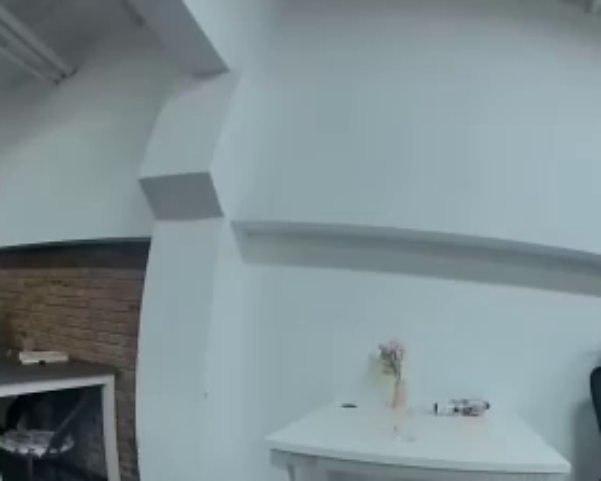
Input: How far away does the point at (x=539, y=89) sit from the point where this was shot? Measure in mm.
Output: 1263
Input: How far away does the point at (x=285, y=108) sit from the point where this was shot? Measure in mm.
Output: 1668
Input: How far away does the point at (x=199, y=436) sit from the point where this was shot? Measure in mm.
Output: 1311
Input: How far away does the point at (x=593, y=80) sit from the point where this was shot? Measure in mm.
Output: 1185
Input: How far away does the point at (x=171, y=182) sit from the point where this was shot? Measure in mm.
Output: 1555
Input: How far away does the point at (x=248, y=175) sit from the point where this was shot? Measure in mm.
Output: 1609
